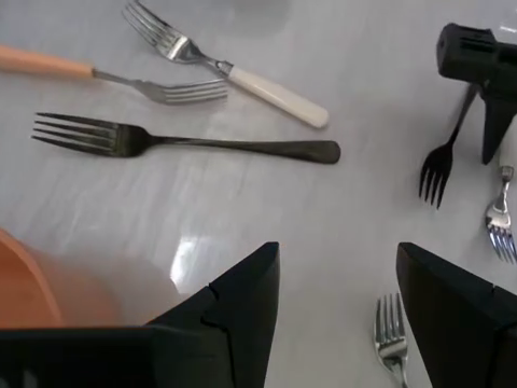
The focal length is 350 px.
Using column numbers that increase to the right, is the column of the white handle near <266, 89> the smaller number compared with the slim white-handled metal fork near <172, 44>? no
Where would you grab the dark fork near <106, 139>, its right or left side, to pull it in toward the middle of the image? right
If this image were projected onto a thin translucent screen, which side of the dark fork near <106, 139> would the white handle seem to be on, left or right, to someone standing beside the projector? right
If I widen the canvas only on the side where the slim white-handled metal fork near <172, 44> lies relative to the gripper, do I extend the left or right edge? left
